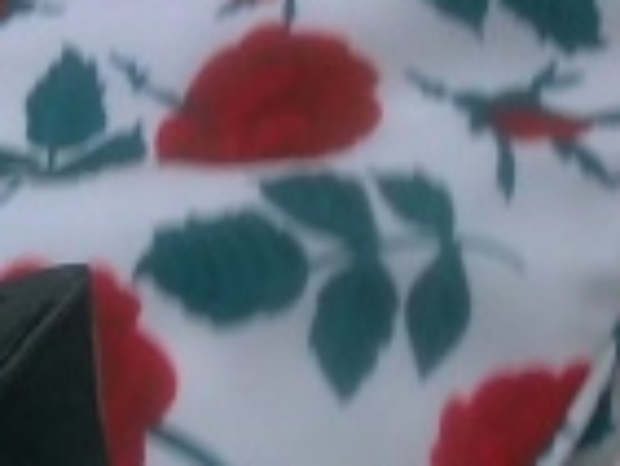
distance camera the spot at 305,94 -> Depth: 160 mm.
distance camera the spot at 617,134 -> Depth: 149 mm.
distance camera the spot at 516,419 -> Depth: 129 mm.
distance camera the spot at 397,134 -> Depth: 154 mm.
distance camera the spot at 19,384 -> Depth: 81 mm.
